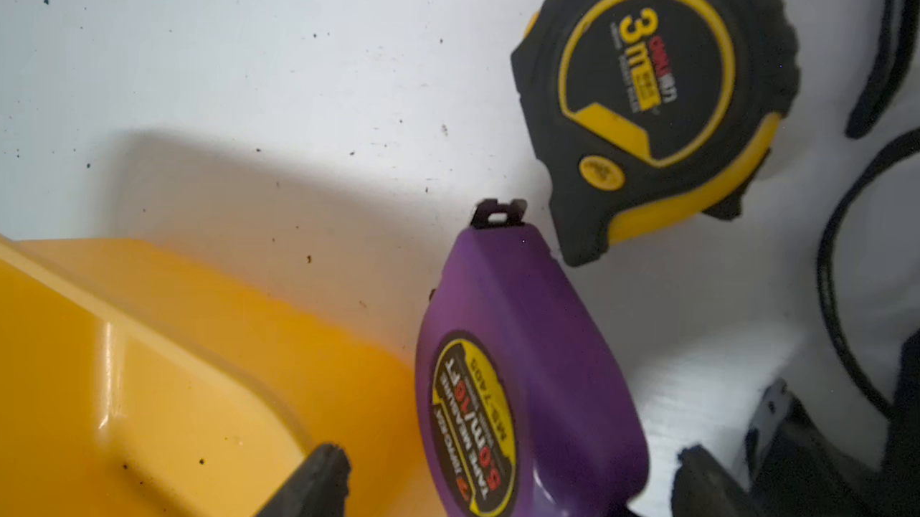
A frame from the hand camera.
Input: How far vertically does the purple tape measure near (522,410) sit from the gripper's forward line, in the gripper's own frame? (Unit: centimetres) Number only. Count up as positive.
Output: 0.5
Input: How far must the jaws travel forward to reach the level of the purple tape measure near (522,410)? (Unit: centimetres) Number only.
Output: 1.0
